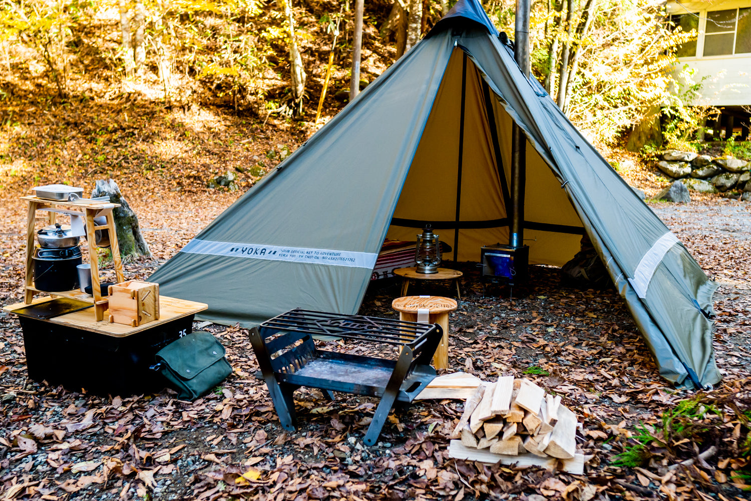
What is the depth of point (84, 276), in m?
3.379
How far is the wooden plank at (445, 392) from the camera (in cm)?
319.5
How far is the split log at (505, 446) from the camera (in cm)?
252.1
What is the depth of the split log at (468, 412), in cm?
272.9
